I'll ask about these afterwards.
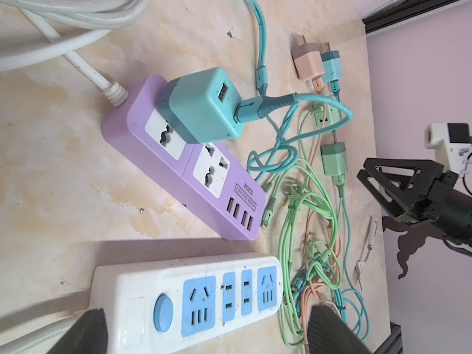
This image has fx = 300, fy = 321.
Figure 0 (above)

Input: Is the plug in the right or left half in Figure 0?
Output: right
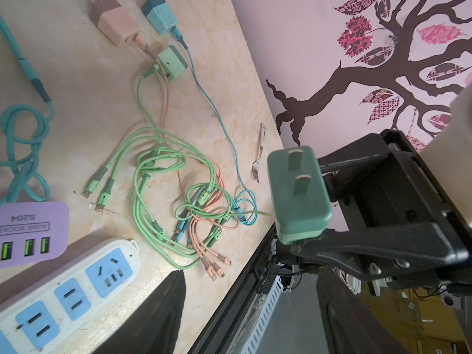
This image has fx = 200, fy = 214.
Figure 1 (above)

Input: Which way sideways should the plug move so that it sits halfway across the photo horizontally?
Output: right
